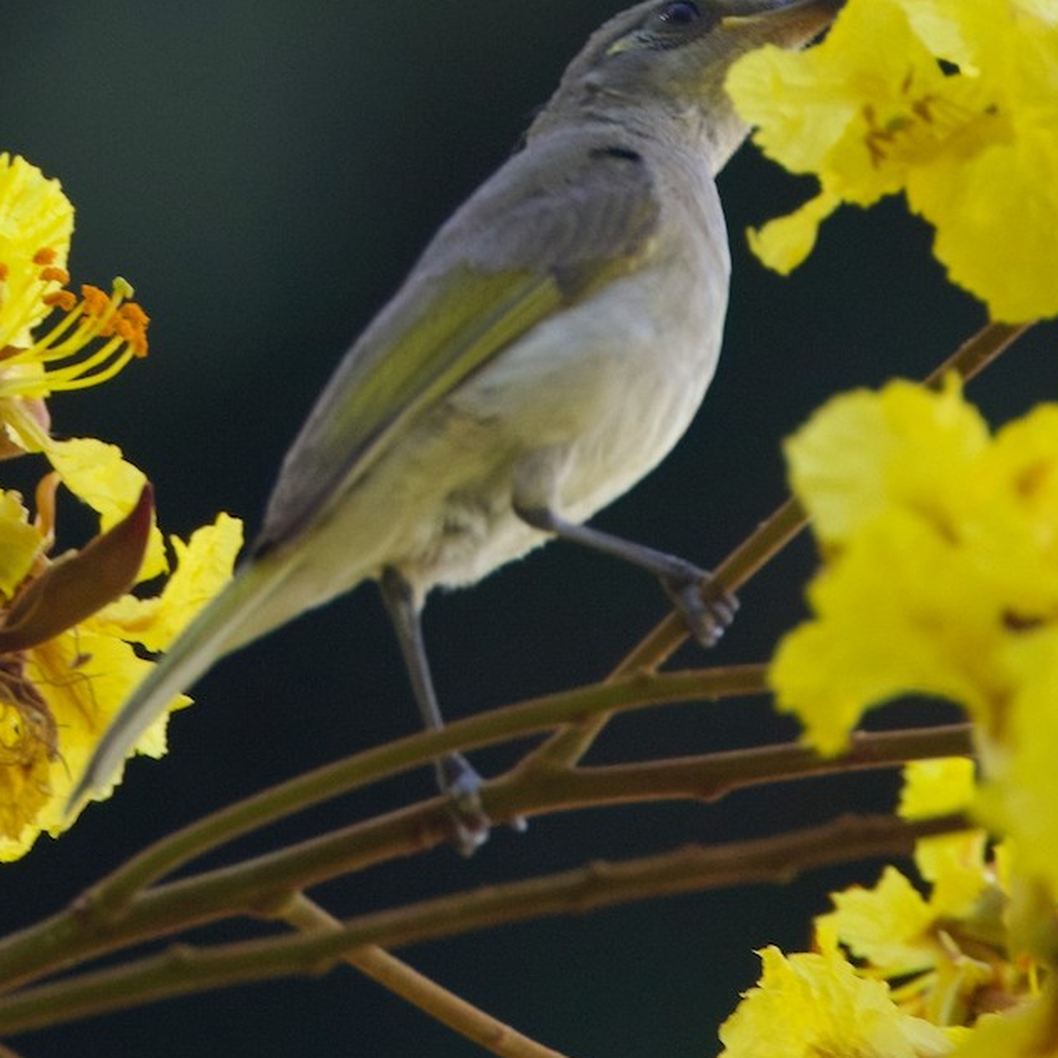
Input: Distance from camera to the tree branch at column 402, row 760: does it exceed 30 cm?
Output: yes
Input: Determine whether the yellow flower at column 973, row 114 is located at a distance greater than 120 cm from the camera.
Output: no
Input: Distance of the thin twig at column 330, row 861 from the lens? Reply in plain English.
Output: 44.3 cm, roughly.
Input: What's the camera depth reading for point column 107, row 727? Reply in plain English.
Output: Around 58.1 cm.
